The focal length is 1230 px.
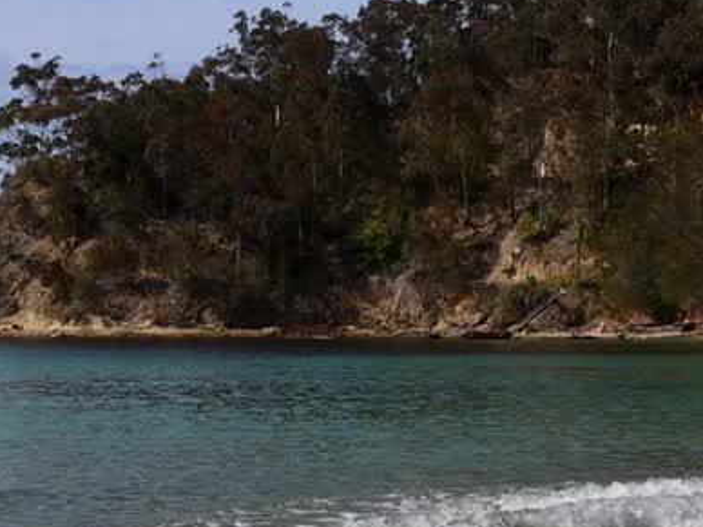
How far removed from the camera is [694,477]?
59.1 ft

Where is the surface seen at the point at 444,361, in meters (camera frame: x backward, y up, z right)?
(-57.44, -4.57, 4.05)

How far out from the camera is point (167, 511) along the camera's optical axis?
14695 mm

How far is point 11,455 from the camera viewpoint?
67.1 feet

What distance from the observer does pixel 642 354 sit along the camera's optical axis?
61557 mm

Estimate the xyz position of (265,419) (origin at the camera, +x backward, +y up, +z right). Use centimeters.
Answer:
(-2762, -354, -200)

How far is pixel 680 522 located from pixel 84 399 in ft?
76.4

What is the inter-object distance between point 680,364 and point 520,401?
19168mm

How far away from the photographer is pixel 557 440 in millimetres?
23383

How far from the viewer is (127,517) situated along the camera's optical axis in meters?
14.2

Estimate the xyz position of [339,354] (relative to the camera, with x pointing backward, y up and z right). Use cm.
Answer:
(-6910, -513, -87)

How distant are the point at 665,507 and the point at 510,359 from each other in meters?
43.5

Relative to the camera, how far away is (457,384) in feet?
130

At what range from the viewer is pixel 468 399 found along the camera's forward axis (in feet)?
110

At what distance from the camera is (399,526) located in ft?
44.8
